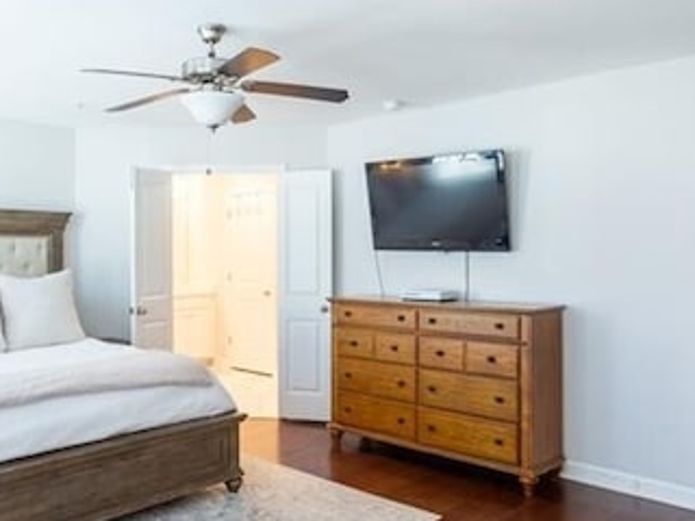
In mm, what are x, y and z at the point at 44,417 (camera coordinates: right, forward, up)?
(-1393, 3012, -723)

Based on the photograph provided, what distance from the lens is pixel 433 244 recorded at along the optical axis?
4923 millimetres

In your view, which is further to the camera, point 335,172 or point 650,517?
point 335,172

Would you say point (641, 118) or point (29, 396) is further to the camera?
point (641, 118)

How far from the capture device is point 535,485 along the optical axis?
430cm

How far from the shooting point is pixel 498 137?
4.79 m

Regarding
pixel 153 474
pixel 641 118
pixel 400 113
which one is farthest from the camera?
pixel 400 113

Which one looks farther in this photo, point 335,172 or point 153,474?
point 335,172

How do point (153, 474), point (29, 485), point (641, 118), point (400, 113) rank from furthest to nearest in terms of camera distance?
point (400, 113), point (641, 118), point (153, 474), point (29, 485)

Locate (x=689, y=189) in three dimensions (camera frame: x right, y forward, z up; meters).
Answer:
(1.85, 4.04, 0.39)

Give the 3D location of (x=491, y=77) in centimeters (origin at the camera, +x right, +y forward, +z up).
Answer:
(86, 431, 112)

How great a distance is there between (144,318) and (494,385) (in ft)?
8.82

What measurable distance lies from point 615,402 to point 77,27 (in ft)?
12.1

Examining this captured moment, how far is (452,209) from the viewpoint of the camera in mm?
4827

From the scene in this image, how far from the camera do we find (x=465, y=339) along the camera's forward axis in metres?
4.39

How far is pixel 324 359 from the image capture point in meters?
5.67

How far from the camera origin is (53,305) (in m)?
4.66

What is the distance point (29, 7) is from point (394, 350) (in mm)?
3066

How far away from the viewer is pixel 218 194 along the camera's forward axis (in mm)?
8049

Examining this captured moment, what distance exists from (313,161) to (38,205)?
91.8 inches

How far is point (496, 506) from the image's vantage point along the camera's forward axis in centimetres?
395

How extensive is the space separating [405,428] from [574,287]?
1.41m

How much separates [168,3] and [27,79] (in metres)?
1.70
